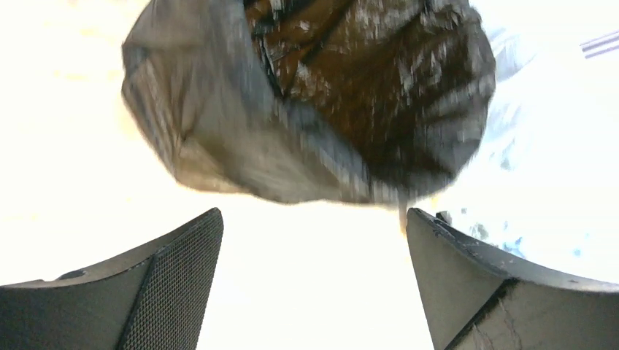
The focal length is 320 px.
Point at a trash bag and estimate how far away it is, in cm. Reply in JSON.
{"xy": [287, 136], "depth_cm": 17.1}
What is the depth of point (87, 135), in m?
0.318
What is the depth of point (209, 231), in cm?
12.9
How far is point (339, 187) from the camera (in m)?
0.187
